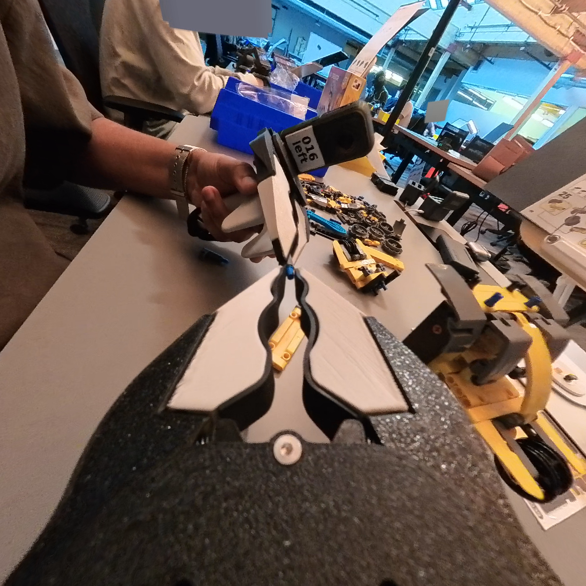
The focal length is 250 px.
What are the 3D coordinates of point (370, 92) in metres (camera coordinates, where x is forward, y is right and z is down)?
(3.940, 1.235, -3.211)

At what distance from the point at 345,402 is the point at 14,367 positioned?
0.208m

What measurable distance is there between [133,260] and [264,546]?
26.5 centimetres

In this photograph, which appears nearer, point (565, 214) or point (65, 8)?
point (565, 214)

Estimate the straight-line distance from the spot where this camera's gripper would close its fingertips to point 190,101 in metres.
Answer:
0.988

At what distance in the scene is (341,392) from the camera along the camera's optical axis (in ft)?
0.222

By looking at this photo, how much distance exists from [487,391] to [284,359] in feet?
0.488

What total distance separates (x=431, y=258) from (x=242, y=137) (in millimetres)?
483

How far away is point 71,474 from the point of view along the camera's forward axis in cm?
13.0

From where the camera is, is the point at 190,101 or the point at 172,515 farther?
the point at 190,101

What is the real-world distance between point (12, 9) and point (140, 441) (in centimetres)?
33.1

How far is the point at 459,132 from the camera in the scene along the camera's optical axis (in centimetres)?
432.1

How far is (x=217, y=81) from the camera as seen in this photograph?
85.6cm

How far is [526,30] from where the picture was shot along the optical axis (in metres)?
4.549

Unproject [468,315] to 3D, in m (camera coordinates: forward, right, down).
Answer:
(0.138, 0.099, 0.012)

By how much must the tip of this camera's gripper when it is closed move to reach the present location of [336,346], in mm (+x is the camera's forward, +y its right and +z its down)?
(-70, 15, 32)

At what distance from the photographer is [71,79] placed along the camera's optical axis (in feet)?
0.883

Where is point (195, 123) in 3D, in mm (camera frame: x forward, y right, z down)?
(597, -237, -411)

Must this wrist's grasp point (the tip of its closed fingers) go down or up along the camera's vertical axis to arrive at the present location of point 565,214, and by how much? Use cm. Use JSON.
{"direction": "up", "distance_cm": 8.5}

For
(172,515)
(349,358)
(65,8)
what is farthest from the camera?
(65,8)

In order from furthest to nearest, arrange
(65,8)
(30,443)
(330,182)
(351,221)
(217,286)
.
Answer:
(65,8)
(330,182)
(351,221)
(217,286)
(30,443)

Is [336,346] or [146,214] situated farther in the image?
[146,214]

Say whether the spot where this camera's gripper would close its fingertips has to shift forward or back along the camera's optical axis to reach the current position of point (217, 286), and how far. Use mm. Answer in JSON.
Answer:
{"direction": "forward", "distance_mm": 104}

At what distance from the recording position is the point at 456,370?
0.578 feet

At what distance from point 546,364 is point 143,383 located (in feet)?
0.705

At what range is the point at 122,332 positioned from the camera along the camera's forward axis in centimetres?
19.1

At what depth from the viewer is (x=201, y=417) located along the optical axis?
0.062 m
